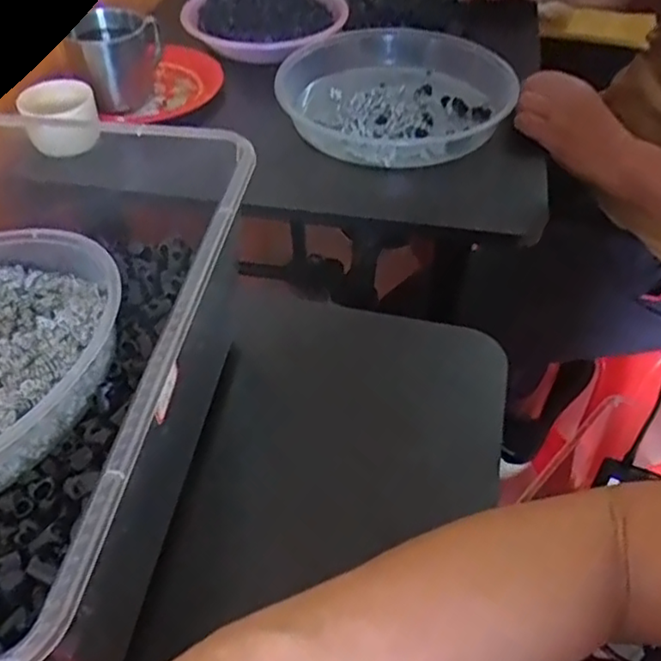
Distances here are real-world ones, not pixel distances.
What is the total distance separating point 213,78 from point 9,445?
53.1cm

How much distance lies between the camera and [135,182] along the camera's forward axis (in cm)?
72.0

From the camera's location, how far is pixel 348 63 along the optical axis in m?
0.686

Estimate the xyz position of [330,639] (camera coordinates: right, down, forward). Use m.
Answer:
(0.000, 0.121, 0.259)

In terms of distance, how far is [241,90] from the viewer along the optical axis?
0.714 meters

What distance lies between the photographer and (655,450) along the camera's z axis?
1249 mm

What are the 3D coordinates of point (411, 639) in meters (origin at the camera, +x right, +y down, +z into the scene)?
(0.035, 0.133, 0.287)

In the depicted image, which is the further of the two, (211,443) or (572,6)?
(572,6)

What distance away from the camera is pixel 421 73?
27.73 inches

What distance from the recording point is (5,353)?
1.188 ft

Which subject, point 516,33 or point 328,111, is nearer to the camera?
point 328,111

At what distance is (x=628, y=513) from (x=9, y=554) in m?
0.278

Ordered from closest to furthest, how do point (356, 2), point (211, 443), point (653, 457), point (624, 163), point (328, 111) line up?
point (211, 443) < point (624, 163) < point (328, 111) < point (356, 2) < point (653, 457)

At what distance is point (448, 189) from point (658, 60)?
31.6cm

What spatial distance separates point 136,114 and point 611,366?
2.320 feet

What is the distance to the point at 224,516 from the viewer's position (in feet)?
1.388

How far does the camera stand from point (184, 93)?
709mm

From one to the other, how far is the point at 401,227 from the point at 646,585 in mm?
344

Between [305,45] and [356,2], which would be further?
[356,2]

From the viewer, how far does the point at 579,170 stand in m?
0.655

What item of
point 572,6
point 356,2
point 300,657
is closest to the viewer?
point 300,657

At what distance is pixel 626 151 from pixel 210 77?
0.434 meters

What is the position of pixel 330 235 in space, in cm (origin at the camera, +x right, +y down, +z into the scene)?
(0.0, -8.1, 56.9)
